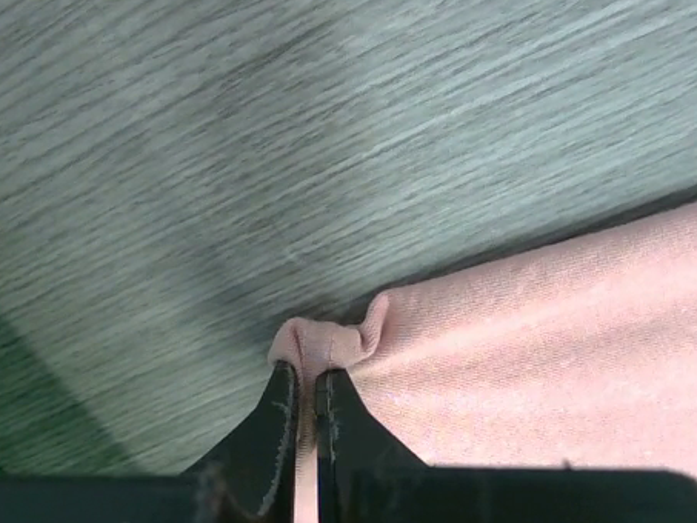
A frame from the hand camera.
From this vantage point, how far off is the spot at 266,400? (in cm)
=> About 11.4 cm.
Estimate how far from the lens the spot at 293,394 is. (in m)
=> About 0.119 m.
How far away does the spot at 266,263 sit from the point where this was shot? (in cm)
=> About 13.8 cm.
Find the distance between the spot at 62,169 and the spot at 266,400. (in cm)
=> About 6.5 cm.
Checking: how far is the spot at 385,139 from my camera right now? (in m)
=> About 0.128 m.
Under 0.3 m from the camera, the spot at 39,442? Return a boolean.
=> True
